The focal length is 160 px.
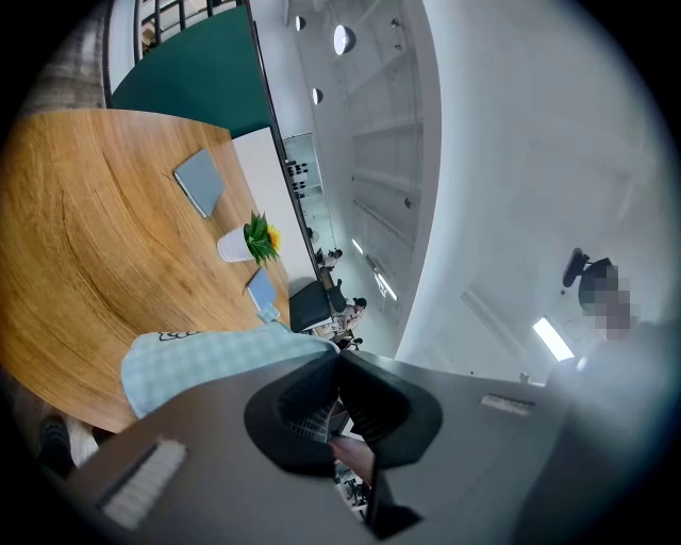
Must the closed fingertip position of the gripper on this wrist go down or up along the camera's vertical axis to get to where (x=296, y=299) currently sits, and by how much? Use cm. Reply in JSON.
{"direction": "down", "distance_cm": 18.4}

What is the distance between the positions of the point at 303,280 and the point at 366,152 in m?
4.36

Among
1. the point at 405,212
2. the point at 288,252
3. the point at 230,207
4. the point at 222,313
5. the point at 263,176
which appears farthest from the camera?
the point at 405,212

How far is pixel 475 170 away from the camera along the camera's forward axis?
1.15 m

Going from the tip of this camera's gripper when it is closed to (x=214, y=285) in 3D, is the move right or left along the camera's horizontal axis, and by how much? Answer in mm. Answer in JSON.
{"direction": "left", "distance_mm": 323}

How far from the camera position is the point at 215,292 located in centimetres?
34.4

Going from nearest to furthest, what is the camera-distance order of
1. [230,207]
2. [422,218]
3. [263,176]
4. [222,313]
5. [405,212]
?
[222,313] → [230,207] → [263,176] → [422,218] → [405,212]

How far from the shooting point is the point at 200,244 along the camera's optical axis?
0.32m

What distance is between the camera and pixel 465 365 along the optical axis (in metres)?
2.65

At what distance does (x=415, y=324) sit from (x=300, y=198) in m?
5.46

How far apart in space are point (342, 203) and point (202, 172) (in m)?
5.49

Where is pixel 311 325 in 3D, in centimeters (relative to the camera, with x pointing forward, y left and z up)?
(150.5, 27.5, -54.6)

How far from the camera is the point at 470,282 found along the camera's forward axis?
232.6 cm

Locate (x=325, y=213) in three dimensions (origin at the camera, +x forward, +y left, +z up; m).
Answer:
(5.564, 0.517, 2.000)

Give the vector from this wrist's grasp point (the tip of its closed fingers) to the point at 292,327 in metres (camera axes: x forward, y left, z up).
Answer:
(1.261, 0.435, -0.471)

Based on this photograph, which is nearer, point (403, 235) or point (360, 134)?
point (403, 235)

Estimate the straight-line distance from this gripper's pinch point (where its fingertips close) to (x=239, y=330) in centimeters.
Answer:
42.5

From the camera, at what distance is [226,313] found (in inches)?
14.25

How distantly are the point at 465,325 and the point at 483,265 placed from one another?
1280mm

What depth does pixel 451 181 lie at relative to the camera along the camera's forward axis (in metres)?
1.18

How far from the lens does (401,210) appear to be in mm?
3317

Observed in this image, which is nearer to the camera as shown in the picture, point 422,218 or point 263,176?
point 263,176

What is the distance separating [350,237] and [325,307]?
4.63m

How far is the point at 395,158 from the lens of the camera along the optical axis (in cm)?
296.4

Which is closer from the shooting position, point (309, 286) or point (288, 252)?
point (288, 252)

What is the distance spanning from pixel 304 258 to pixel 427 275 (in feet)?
5.12

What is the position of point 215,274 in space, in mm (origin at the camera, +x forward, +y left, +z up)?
(362, 325, -13)
